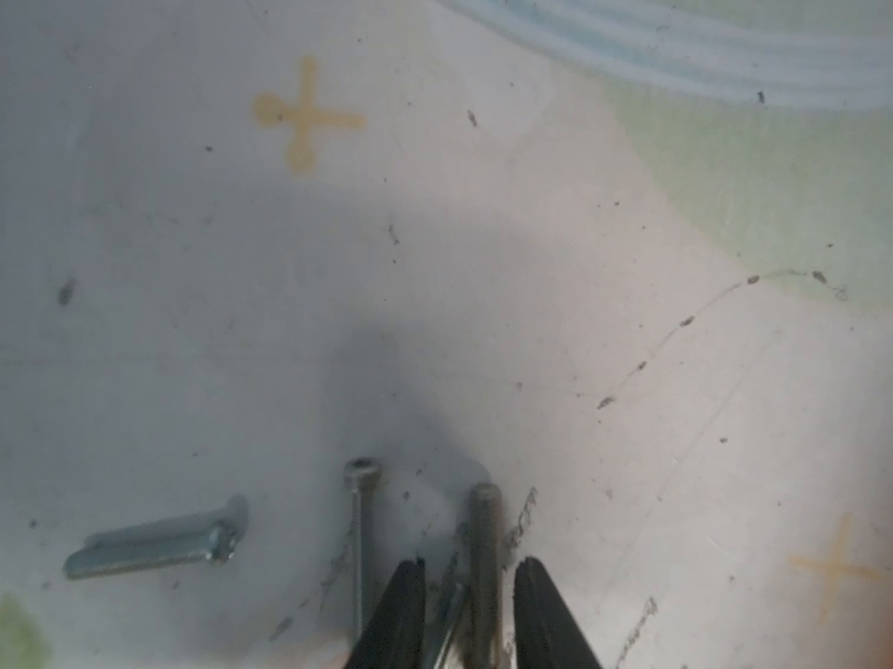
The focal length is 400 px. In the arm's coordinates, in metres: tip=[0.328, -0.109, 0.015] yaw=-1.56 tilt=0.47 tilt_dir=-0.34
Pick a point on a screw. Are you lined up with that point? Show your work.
Screw: at (484, 544)
Going straight down, the gripper lands at: (466, 557)
Error right in the picture ~ 0.004 m
Error up in the picture ~ 0.003 m
Picture right, in the arm's axes = (cos(yaw), sin(yaw)) = (cos(-1.56), sin(-1.56)) = (0.011, -1.000)
Picture up, in the arm's axes = (-sin(yaw), cos(yaw)) = (1.000, 0.011)
Move = error right * picture right + error up * picture up = 0.004 * (0.011, -1.000) + 0.003 * (1.000, 0.011) = (0.003, -0.004) m
Goal = tip + move = (0.328, -0.109) + (0.003, -0.004) = (0.331, -0.113) m
Length of the move = sqrt(0.003**2 + (-0.004)**2) = 0.005 m
Lined up (within 0.02 m)? 0.005 < 0.02, so yes
